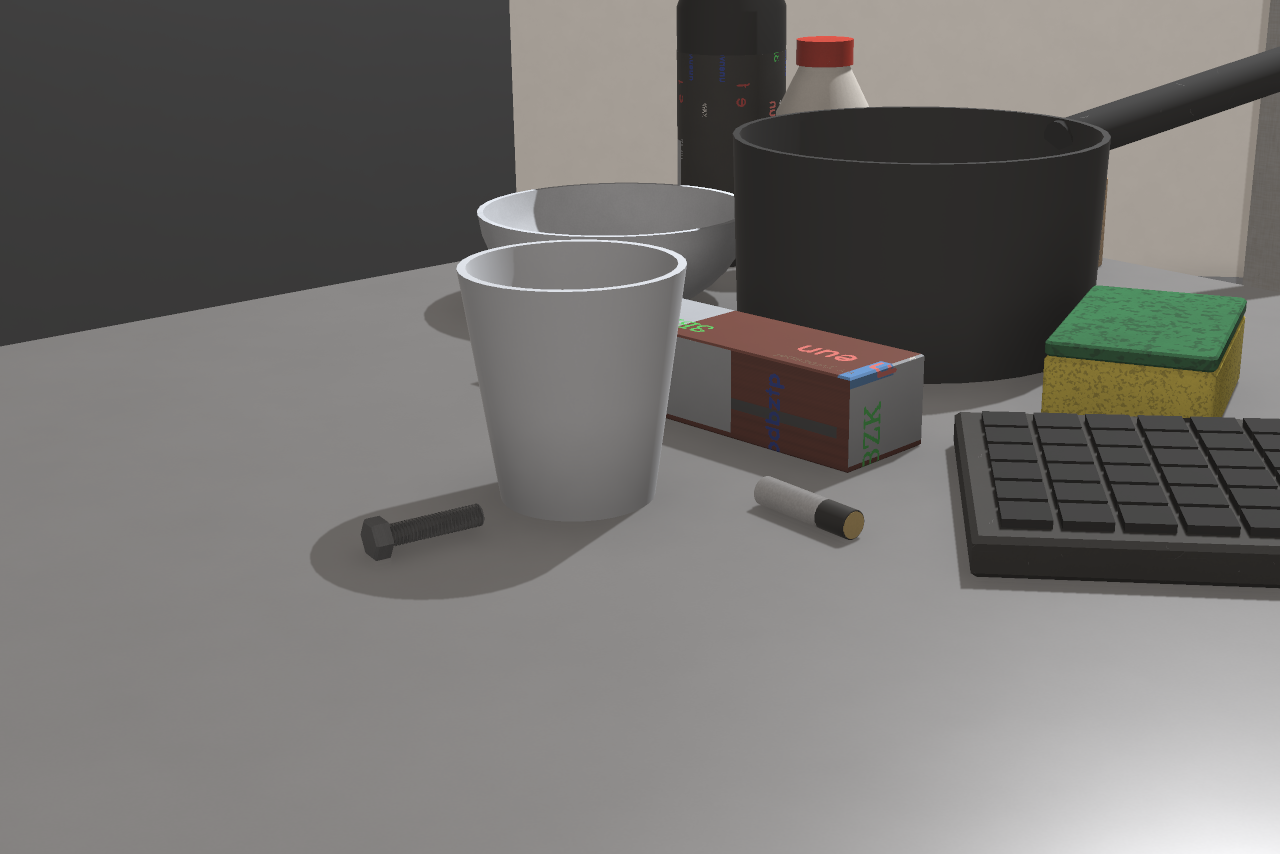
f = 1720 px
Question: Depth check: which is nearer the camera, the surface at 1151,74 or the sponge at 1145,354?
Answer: The sponge at 1145,354.

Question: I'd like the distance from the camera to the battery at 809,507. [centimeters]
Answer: 58.2 cm.

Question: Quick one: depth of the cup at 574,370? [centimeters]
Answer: 56.9 cm.

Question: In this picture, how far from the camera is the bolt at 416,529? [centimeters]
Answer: 56.9 cm.

